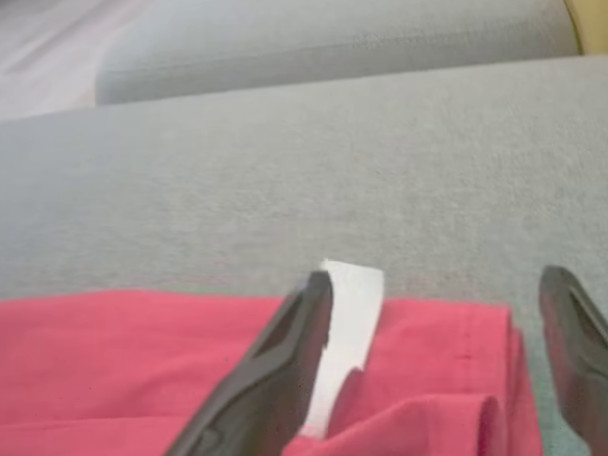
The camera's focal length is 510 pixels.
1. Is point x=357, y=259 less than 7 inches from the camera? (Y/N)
N.
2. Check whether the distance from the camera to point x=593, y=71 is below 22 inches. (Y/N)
Y.
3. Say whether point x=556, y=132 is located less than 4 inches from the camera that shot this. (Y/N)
N.
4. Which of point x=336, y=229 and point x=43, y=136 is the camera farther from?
point x=43, y=136
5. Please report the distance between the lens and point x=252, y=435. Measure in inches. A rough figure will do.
3
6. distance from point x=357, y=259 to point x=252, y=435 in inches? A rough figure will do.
6
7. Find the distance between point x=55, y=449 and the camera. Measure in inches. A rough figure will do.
7
